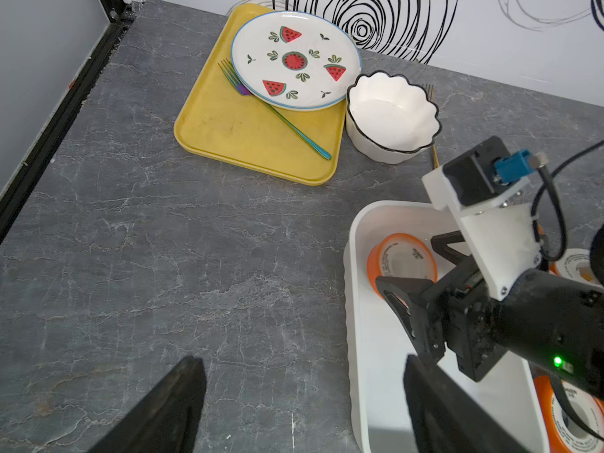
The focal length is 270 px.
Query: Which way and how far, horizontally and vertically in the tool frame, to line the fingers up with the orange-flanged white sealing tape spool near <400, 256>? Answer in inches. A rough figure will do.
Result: right: 4 in, down: 4 in
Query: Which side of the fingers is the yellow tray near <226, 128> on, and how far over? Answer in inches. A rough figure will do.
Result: left: 4 in
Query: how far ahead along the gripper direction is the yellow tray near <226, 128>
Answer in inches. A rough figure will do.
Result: 13 in
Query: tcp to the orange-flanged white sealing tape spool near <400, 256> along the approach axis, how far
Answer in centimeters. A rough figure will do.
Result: 19 cm
